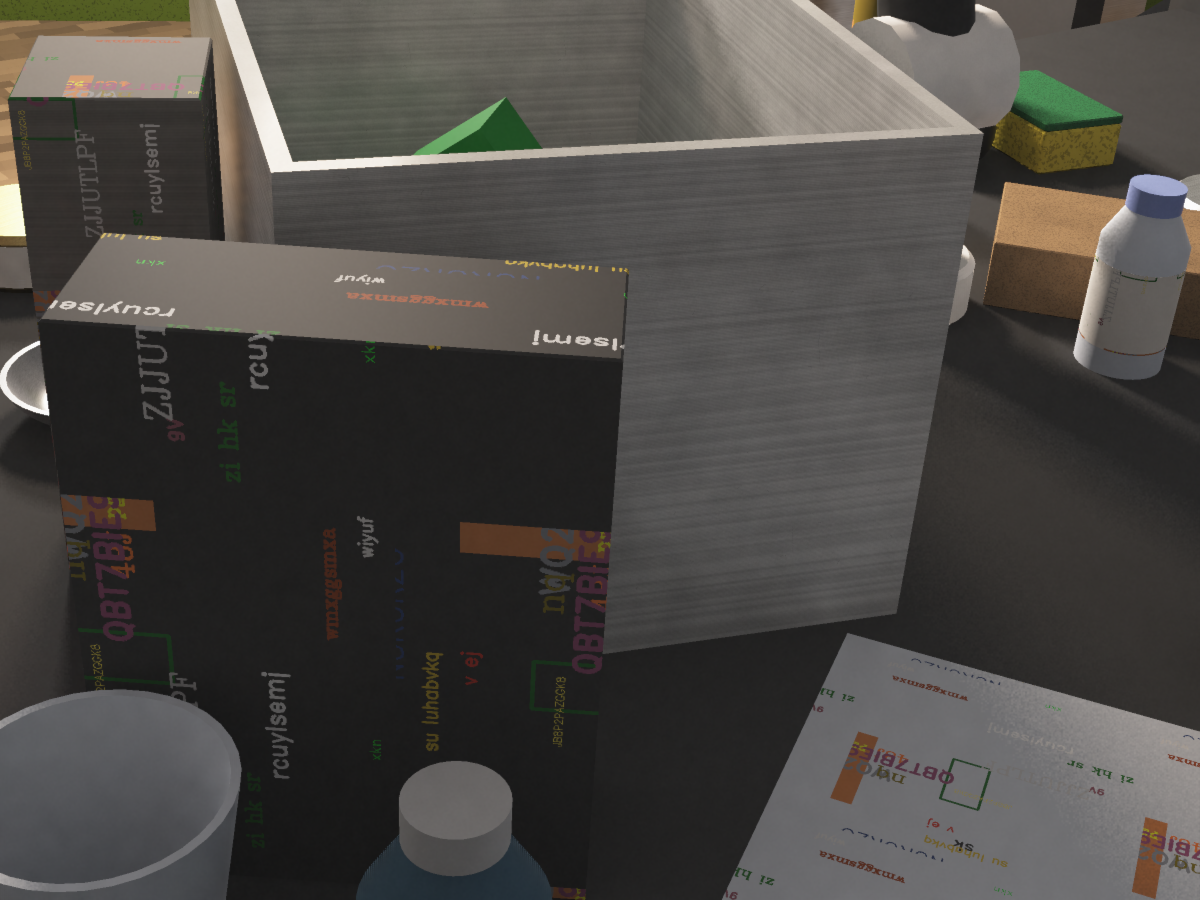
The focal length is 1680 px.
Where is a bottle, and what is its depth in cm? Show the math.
Location: (1135, 282)
Opposite edges: (1112, 376), (1162, 176)
Span in pixels = sqrt((1162 - 1112)^2 + (376 - 176)^2) = 206 px
True span: about 11.2 cm
Depth = focal length * true span / span in pixels = 1680 * 11.2 / 206 = 91.3 cm
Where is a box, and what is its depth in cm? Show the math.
Location: (347, 523)
Opposite edges: (67, 546), (607, 584)
Span in pixels = sqrt((607 - 67)^2 + (584 - 546)^2) = 541 px
True span: about 16.4 cm
Depth = focal length * true span / span in pixels = 1680 * 16.4 / 541 = 50.9 cm
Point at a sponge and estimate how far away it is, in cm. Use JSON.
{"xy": [1057, 127], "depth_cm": 117.9}
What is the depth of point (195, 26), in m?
0.854
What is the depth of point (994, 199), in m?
1.151
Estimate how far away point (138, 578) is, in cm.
51.5
